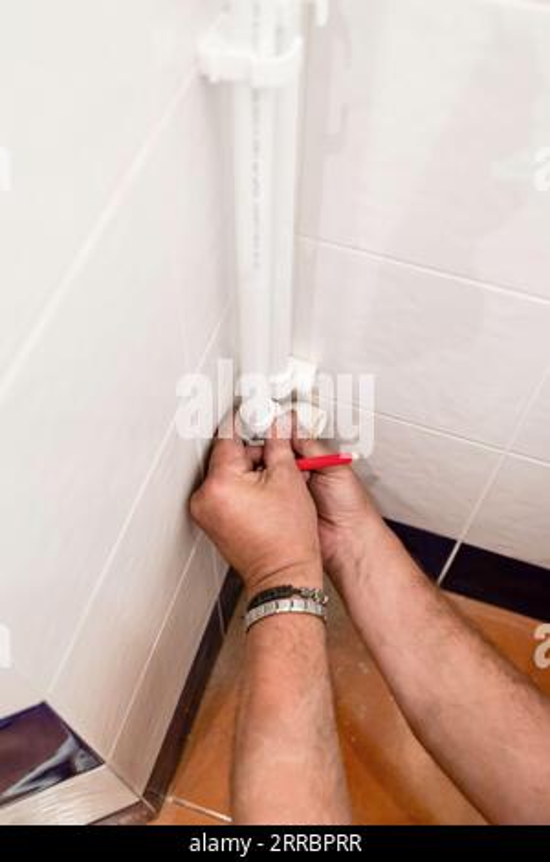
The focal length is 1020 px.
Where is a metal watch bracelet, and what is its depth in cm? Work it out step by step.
Location: (285, 609)
Edge pixels: (246, 615), (325, 604)
Size in the image = sqrt((325 - 246)^2 + (615 - 604)^2) = 80 px
Real size ≈ 6.3 cm
Distance from the camera = focal length * real size / size in the image = 1020 * 6.3 / 80 = 80.3 cm
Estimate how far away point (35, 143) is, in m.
0.486
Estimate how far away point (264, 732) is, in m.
0.755
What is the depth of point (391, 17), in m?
0.640
